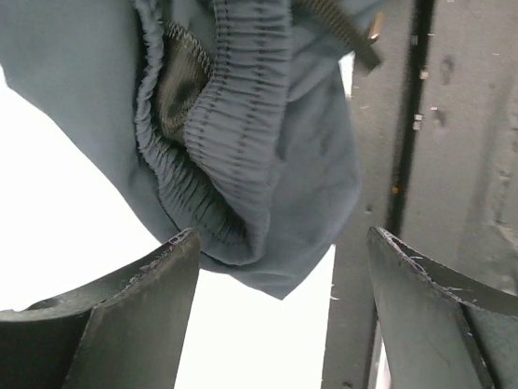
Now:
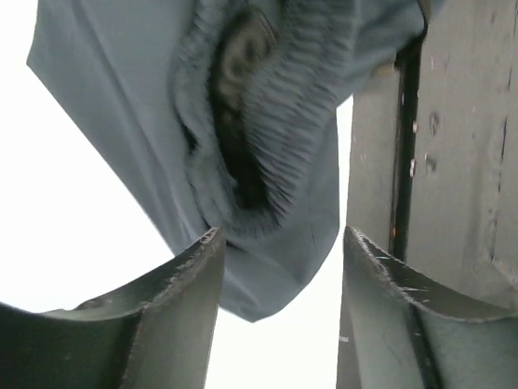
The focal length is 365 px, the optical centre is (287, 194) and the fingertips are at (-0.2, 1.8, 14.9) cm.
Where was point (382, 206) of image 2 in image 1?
[383, 161]
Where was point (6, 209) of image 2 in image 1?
out of view
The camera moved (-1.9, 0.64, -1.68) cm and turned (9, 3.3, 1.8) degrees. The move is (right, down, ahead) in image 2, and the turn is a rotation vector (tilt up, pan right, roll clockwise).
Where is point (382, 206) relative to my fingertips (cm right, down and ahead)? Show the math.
Same point in image 1: (383, 161)
Lens distortion: small
Without the rotation = (383, 161) rotated by (-9, -3.3, -1.8) degrees = (360, 216)
Parallax in x = 360 − 382 = -22 px
Pixels from centre = 360 − 287 = 73 px
Depth = (focal length × move right − pixels from centre × move ahead) ÷ parallax = (365 × (-1.9) − 73 × (-1.68)) ÷ (-22) = (-693.5 − (-122.64)) ÷ (-22) = -570.86 ÷ (-22) = 25.9 cm
Right of the camera = (x − centre x) × depth ÷ focal length = (382 − 287) × 25.9 ÷ 365 = 6.7 cm
Down from the camera = (y − centre y) × depth ÷ focal length = (206 − 194) × 25.9 ÷ 365 = 0.9 cm
From the fingertips = (right, down, depth) − fingertips = (6.7, 0.9, 25.9) − (-0.2, 1.8, 14.9) = (6.9, -0.9, 11.0) cm
Between the fingers? no
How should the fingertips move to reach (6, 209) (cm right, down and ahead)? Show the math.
Same point in image 1: out of view, so can't triangulate
Depth by eye ≈ 24.7 cm
Right of the camera ≈ -19.3 cm
Down from the camera ≈ 1.0 cm
From the fingertips = (right, down, depth) − fingertips = (-19.3, 1.0, 24.7) − (-0.2, 1.8, 14.9) = (-19.1, -0.8, 9.8) cm
Between the fingers? no
